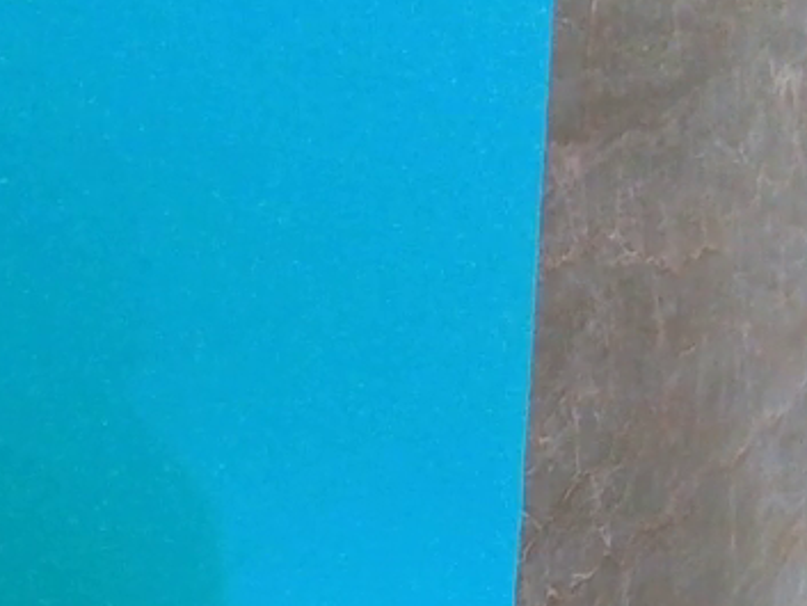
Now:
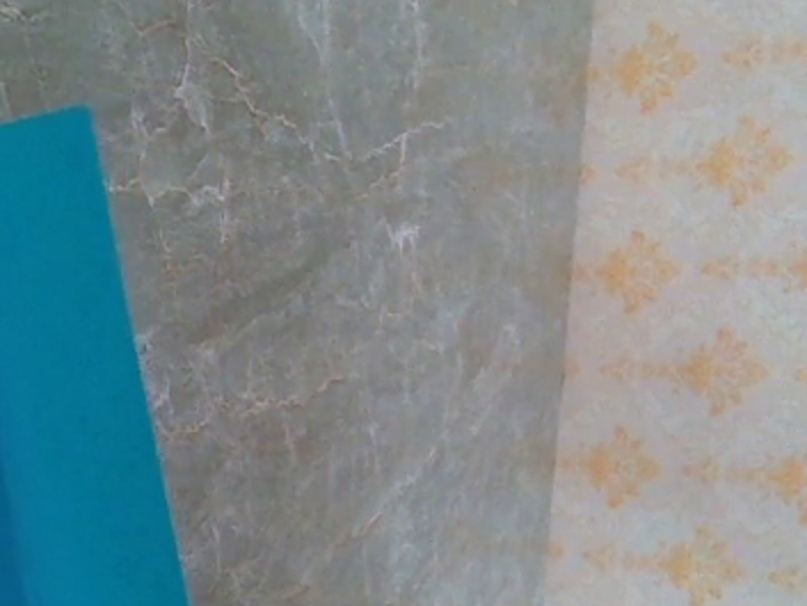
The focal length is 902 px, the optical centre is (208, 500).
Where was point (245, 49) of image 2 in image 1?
out of view
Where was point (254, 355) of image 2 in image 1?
[625, 190]
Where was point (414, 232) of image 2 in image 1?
[797, 84]
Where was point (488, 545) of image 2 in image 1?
out of view
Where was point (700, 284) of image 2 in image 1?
out of view
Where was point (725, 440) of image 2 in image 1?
out of view
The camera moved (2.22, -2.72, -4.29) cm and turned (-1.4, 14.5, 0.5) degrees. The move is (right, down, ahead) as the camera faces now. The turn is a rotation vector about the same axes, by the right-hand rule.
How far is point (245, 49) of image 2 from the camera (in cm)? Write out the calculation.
Same point in image 1: out of view, so can't triangulate
Estimated depth ≈ 20.6 cm
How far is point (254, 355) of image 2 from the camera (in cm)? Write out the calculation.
Same point in image 1: (625, 190)
Lens distortion: small
Corrected for the turn = (625, 190) rotated by (1.4, -14.5, -0.5) degrees = (372, 188)
Parallax in y = 188 − 355 = -167 px
Pixels from centre = 188 − 500 = -312 px
Depth = (focal length × move down − pixels from centre × move ahead) / parallax = (902 × (-2.72) − (-312) × (-4.29)) / (-167) = (-2453.44 − 1338.48) / (-167) = -3791.92 / (-167) = 22.7 cm
